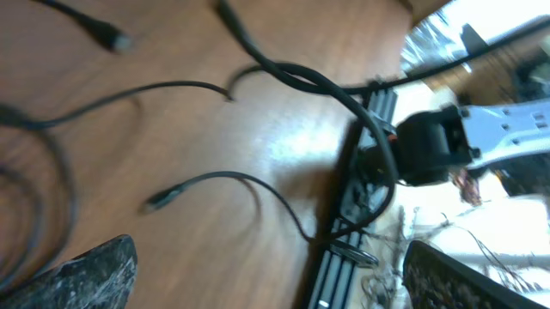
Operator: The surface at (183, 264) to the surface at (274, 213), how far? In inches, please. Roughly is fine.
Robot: I get 5 inches.
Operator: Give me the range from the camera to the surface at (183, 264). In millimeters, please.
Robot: It's roughly 296 millimeters from the lens.
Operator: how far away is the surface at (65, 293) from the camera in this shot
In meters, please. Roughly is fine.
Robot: It's roughly 0.06 meters from the lens.
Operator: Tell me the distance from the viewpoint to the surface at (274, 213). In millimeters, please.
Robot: It's roughly 366 millimeters from the lens.
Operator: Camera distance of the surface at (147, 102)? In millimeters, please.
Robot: Its depth is about 322 millimeters.
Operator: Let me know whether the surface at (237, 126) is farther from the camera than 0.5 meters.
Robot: No
